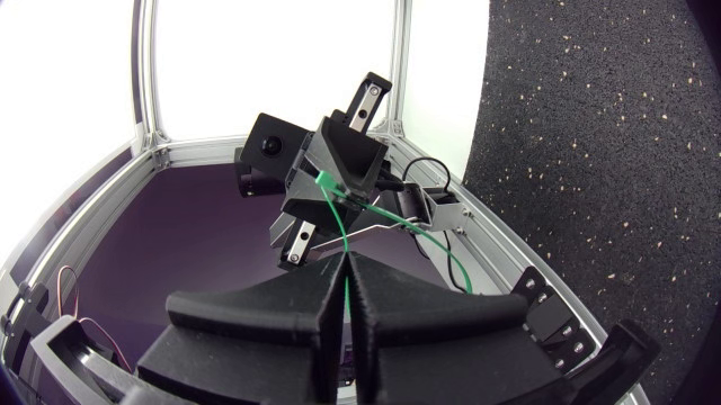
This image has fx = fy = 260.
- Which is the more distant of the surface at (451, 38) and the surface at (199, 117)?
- the surface at (199, 117)
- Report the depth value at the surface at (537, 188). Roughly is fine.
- roughly 28 centimeters
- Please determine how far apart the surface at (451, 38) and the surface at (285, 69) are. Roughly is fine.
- roughly 44 centimeters
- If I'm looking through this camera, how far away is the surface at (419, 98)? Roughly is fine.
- roughly 62 centimeters
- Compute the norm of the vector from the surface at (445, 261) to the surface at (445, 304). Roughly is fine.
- roughly 56 centimeters
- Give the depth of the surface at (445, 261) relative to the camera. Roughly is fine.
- roughly 54 centimeters
